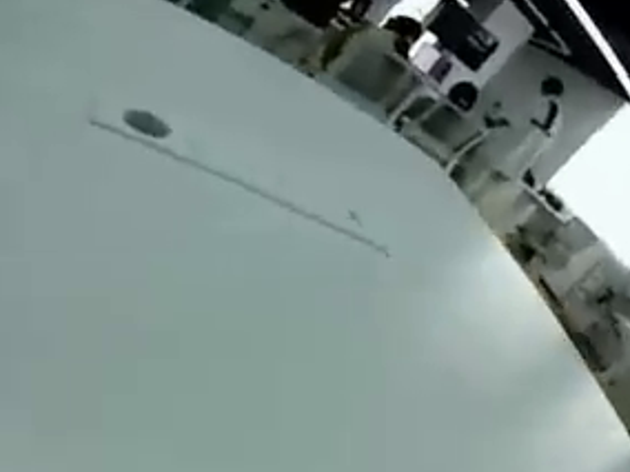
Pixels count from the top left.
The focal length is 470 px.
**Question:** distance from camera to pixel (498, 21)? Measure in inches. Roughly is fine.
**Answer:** 233 in

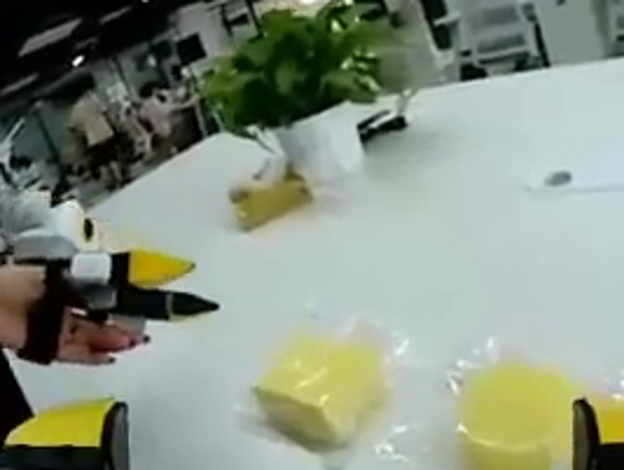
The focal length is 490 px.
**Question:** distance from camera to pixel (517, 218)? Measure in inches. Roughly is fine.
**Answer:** 21 in

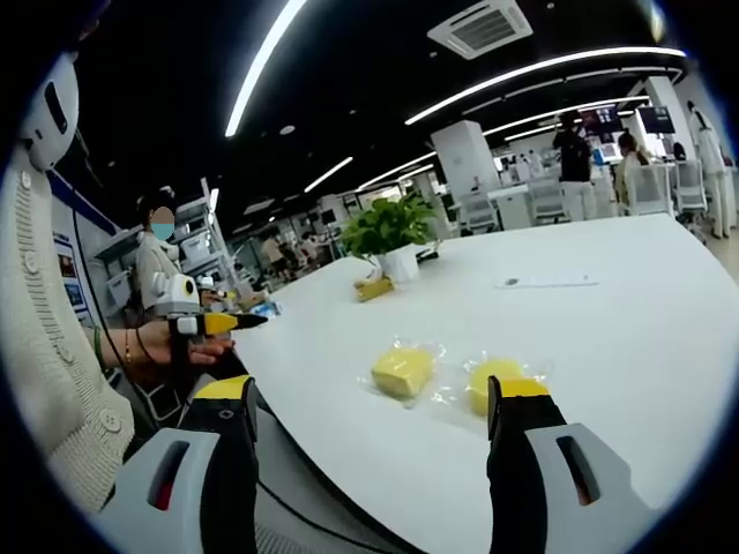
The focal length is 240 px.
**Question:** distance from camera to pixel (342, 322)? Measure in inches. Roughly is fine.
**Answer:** 30 in

